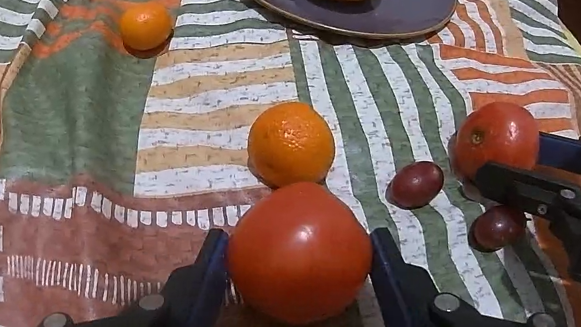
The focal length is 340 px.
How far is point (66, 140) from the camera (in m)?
0.141
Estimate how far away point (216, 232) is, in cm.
10.9
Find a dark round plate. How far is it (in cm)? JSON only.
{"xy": [418, 0], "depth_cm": 25.1}
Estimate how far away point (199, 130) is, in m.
0.165
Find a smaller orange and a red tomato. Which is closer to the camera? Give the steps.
Smaller orange: at (147, 25), depth ≈ 18.4 cm
Red tomato: at (298, 253), depth ≈ 9.6 cm
Compare the depths: 9.6 < 18.4
Closer to the camera: red tomato
